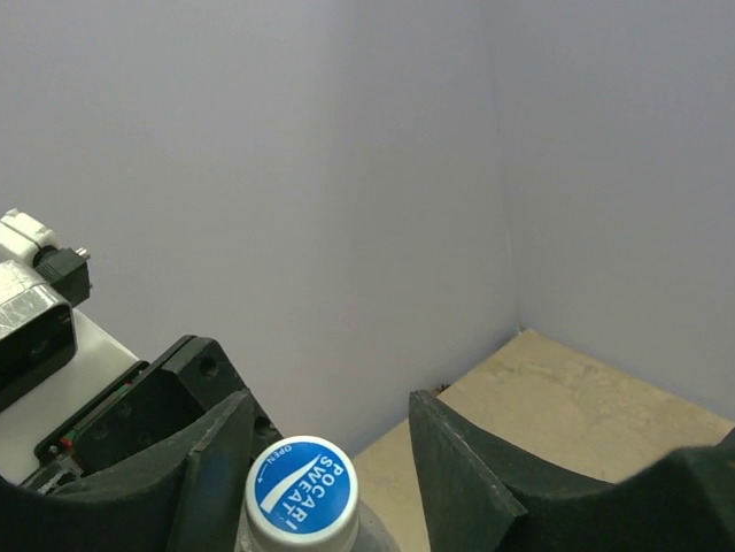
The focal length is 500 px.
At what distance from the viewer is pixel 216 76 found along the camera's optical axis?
1.847ft

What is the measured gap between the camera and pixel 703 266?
0.657 metres

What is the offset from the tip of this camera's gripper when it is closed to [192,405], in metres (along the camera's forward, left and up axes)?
(0.045, 0.058, -0.013)

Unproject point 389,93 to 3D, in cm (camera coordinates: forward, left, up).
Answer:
(69.4, -3.0, 25.1)

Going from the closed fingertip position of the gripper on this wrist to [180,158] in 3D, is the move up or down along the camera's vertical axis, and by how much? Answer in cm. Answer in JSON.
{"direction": "up", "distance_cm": 17.3}

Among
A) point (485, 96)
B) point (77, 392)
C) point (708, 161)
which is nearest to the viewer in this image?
point (77, 392)

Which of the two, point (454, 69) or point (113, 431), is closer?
point (113, 431)

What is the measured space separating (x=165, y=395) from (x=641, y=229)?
0.695m

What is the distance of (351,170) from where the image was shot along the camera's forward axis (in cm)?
69.3

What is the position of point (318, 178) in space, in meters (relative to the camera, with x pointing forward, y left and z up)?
(0.667, 0.067, 0.130)

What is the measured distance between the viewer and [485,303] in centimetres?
91.7

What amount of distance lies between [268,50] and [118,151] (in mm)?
211

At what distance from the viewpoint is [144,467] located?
8.0cm

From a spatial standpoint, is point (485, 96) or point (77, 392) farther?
point (485, 96)

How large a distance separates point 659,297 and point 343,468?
73.2 centimetres

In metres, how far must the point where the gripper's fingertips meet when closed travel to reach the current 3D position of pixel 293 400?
0.622

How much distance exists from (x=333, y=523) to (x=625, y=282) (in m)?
0.757

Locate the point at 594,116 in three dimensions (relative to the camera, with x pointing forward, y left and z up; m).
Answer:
(0.689, -0.304, 0.214)

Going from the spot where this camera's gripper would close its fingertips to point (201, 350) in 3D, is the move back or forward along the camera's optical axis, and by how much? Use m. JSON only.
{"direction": "forward", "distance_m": 0.046}

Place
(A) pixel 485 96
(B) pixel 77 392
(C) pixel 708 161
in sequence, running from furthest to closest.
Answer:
1. (A) pixel 485 96
2. (C) pixel 708 161
3. (B) pixel 77 392

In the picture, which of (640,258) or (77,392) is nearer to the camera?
(77,392)

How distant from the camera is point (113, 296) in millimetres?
562

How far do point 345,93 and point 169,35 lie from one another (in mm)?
227

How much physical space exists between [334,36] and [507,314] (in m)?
0.585

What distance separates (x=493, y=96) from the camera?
797 millimetres

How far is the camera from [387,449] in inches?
31.85

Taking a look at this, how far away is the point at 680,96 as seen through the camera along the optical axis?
1.955ft
